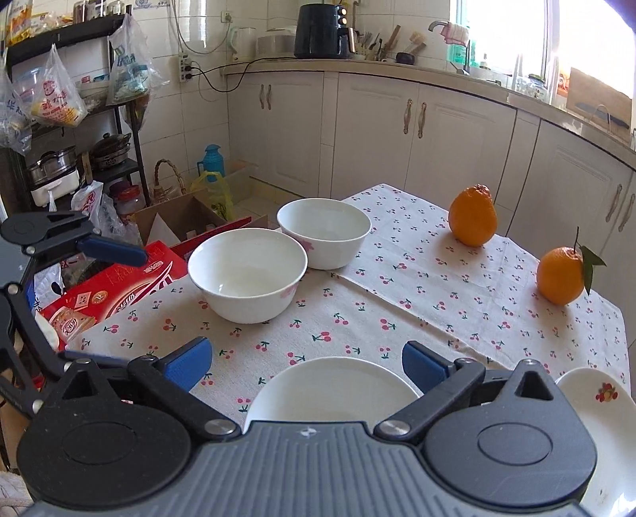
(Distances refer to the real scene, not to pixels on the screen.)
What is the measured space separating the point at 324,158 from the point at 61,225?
1316mm

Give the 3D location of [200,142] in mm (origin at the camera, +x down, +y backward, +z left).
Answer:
(-802, -1615, 660)

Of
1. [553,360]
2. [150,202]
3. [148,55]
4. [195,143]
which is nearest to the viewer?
[553,360]

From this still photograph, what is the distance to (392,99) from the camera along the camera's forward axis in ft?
3.173

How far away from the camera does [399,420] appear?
5.9cm

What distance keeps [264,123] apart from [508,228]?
1317 millimetres

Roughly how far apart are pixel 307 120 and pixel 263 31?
79.4 cm

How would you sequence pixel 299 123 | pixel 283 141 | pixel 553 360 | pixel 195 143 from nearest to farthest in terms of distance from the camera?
pixel 553 360 → pixel 299 123 → pixel 283 141 → pixel 195 143

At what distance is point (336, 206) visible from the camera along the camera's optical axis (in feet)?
1.237

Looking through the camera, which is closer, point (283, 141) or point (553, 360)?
point (553, 360)

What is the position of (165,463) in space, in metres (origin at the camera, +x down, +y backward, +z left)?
(0.033, -0.039, 0.025)

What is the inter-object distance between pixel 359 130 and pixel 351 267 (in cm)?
99.9

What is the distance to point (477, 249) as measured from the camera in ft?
1.327

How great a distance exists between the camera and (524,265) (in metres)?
0.381

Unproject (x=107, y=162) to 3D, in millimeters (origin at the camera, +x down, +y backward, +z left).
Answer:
(-521, -1098, 947)

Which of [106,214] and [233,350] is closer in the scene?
[233,350]

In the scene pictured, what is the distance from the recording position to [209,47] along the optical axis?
4.220 ft

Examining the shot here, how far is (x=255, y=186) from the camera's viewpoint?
1.775m

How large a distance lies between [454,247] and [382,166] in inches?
33.72

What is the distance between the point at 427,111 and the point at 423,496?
115.0cm

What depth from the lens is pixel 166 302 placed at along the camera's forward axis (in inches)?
11.50

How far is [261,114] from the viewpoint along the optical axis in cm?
147.5
